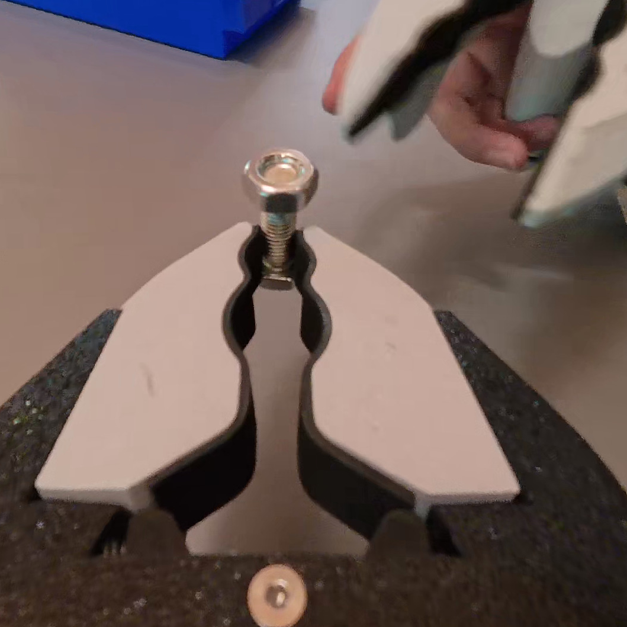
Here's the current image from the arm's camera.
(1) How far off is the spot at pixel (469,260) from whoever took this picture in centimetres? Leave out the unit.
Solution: 25.7
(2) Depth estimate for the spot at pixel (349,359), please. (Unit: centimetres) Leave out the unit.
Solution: 8.5
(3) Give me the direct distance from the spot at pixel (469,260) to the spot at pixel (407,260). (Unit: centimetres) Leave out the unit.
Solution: 3.4
